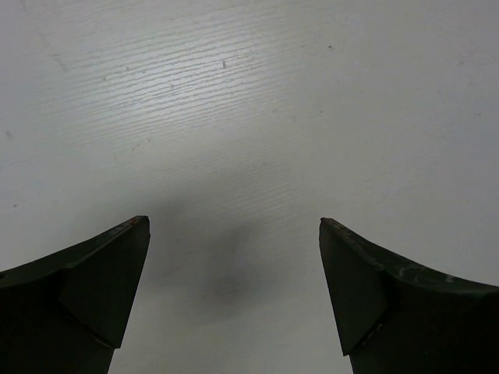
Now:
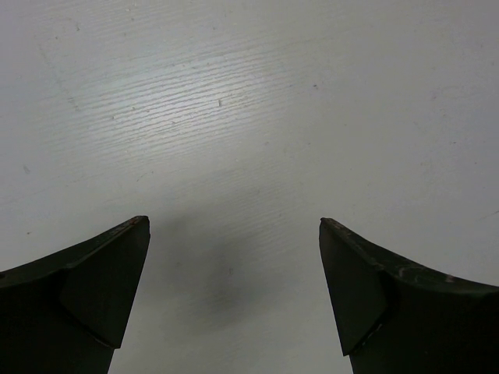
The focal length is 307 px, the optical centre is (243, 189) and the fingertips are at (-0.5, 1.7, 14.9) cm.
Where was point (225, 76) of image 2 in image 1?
[230, 33]
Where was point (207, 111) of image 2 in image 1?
[210, 73]
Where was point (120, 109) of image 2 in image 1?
[112, 69]
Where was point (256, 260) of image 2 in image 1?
[261, 240]
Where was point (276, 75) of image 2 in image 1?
[287, 34]
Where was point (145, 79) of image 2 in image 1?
[140, 35]
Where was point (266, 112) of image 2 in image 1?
[275, 75]
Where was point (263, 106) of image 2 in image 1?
[272, 68]
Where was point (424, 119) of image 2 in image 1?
[448, 87]
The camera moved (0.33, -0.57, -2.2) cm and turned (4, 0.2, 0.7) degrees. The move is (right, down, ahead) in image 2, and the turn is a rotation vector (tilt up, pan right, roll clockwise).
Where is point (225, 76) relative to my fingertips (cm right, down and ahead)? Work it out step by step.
Match in image 1: (230, 33)
Lens distortion: small
Without the rotation = (230, 33) rotated by (-4, -0.2, -0.7) degrees = (228, 59)
Disparity in y = 59 - 76 = -17 px
Pixels from centre = 59 - 189 = -130 px
Depth = (focal length * move down - pixels from centre * move ahead) / disparity = (307 * (-0.57) - (-130) * (-2.2)) / (-17) = (-174.99 - 286) / (-17) = -460.99 / (-17) = 27.1 cm
Right of the camera = (x - centre x) * depth / focal length = (225 - 243) * 27.1 / 307 = -1.6 cm
Down from the camera = (y - centre y) * depth / focal length = (76 - 189) * 27.1 / 307 = -10.0 cm
From the fingertips = (right, down, depth) - fingertips = (-1.6, -10.0, 27.1) - (-0.5, 1.7, 14.9) = (-1.1, -11.7, 12.2) cm
Between the fingers? no
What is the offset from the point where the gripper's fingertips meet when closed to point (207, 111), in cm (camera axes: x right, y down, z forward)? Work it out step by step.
Match in image 1: (210, 73)
Lens distortion: small
Without the rotation = (210, 73) rotated by (-4, -0.2, -0.7) degrees = (208, 97)
Disparity in y = 97 - 111 = -14 px
Pixels from centre = 97 - 189 = -92 px
Depth = (focal length * move down - pixels from centre * move ahead) / disparity = (307 * (-0.57) - (-92) * (-2.2)) / (-14) = (-174.99 - 202.4) / (-14) = -377.39 / (-14) = 27.0 cm
Right of the camera = (x - centre x) * depth / focal length = (207 - 243) * 27.0 / 307 = -3.2 cm
Down from the camera = (y - centre y) * depth / focal length = (111 - 189) * 27.0 / 307 = -6.9 cm
From the fingertips = (right, down, depth) - fingertips = (-3.2, -6.9, 27.0) - (-0.5, 1.7, 14.9) = (-2.7, -8.6, 12.1) cm
Between the fingers? no
